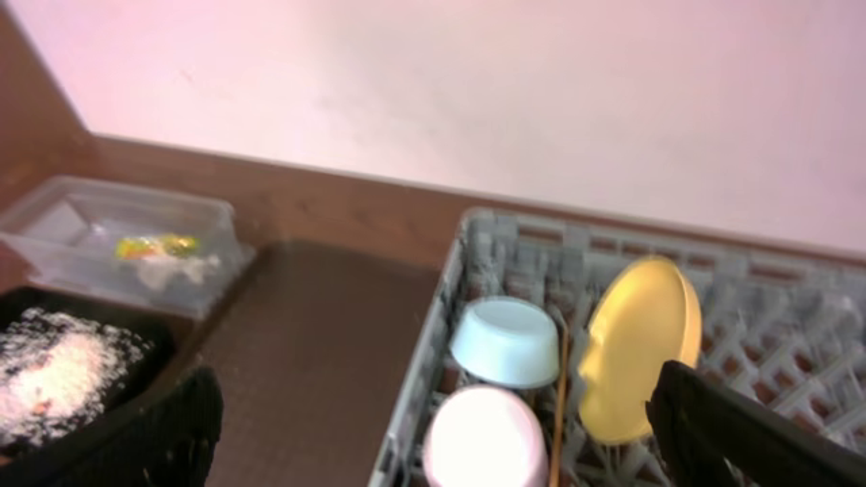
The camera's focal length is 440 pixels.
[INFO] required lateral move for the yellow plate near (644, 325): right
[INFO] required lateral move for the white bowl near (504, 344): right
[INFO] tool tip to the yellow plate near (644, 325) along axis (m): 0.302
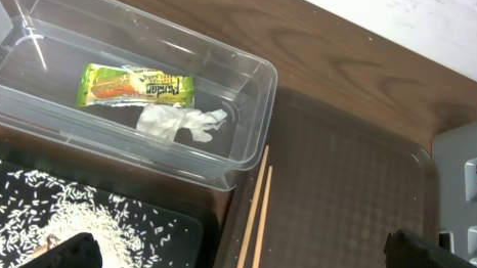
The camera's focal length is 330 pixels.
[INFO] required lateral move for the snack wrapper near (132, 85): left
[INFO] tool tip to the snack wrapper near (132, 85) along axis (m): 0.322
